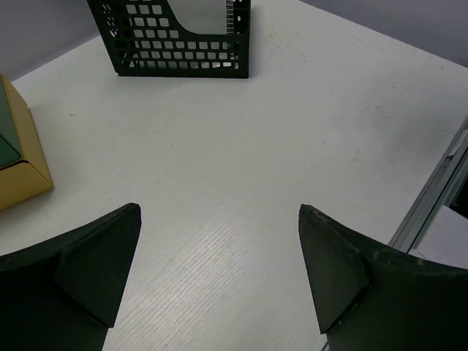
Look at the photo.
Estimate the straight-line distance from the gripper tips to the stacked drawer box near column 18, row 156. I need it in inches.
13.4in
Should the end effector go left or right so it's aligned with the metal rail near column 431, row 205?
right
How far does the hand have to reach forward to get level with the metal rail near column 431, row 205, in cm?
14.8cm
